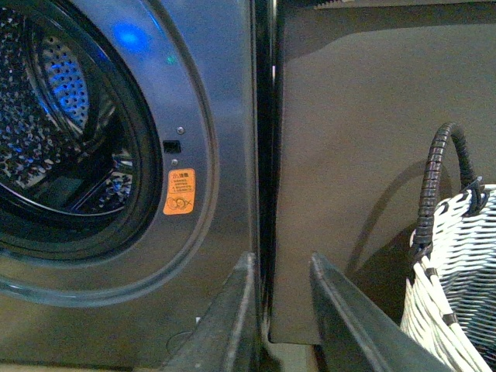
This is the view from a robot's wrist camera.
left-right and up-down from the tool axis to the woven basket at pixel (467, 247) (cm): right: 24.6, down: 16.6
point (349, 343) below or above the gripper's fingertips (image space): below
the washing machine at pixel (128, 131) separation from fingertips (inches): 10.9
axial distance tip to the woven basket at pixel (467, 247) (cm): 19.8
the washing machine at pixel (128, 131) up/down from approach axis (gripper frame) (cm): down: 4.0
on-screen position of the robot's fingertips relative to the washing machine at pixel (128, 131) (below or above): below
